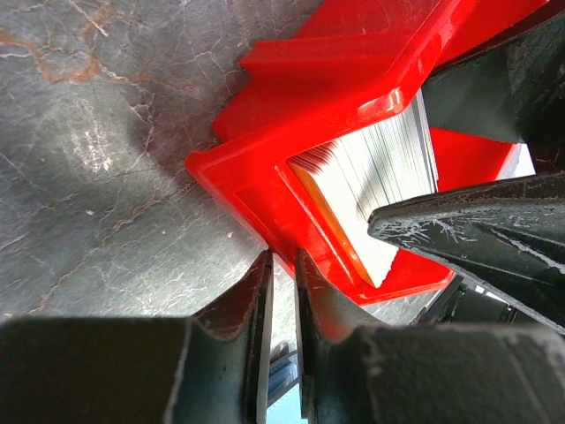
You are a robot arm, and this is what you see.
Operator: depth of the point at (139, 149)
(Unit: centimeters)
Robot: 12.3 cm.
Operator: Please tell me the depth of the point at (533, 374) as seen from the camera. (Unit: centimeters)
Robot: 3.1 cm.
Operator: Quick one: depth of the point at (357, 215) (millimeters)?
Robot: 135 mm.
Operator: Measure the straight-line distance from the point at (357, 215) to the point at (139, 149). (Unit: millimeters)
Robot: 85 mm.
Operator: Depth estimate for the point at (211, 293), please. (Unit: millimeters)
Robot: 166 mm.
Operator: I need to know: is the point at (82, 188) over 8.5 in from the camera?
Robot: No.
